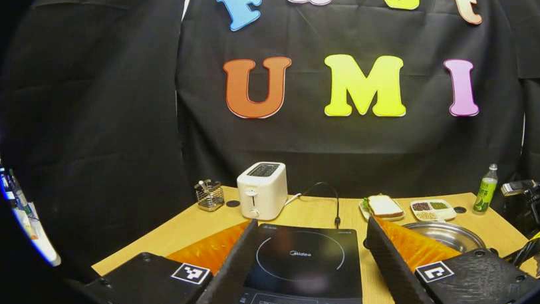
(1) What distance is the spot at pixel (346, 3) from the camera at? Use centimeters. No need to be exact.
Solution: 68 centimeters
(2) What distance is the spot at pixel (395, 76) from the camera at? Use centimeters. No need to be exact.
Solution: 70 centimeters
(3) What distance is the spot at pixel (337, 101) from the camera at? Use centimeters. No need to be exact.
Solution: 80 centimeters
(4) What distance is the spot at pixel (429, 187) from the camera at? Use centimeters. No need to be exact.
Solution: 73 centimeters
